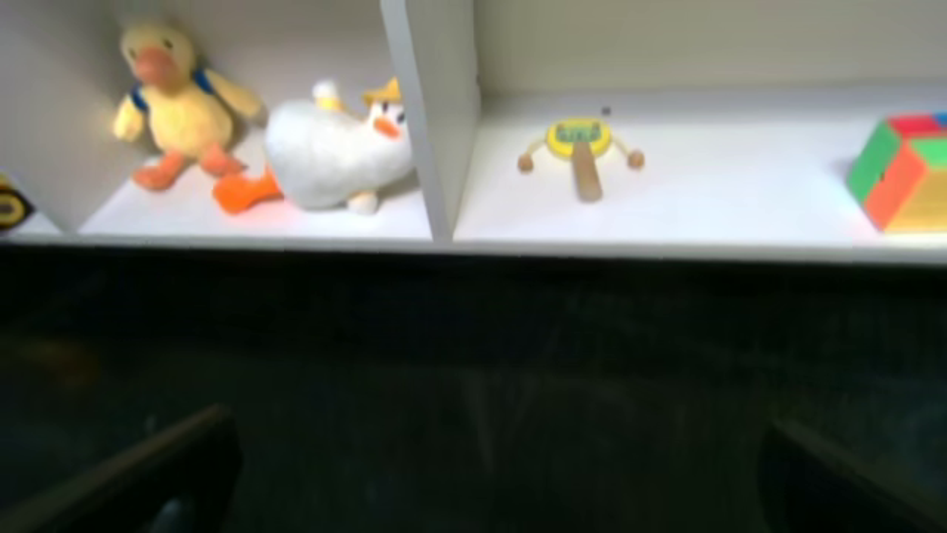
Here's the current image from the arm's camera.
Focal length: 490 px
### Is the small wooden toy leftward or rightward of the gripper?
Right.

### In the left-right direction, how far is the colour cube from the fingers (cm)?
24.2 centimeters to the right.

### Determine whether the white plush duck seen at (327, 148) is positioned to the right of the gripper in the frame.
Nope.

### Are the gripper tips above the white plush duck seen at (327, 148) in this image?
Nope.

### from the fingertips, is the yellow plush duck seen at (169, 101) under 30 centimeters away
Nope.

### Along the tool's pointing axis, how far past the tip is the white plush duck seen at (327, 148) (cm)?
About 24.9 centimeters.

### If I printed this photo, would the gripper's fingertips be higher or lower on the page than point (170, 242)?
Lower.

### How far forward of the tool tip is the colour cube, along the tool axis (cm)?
About 20.0 centimeters.

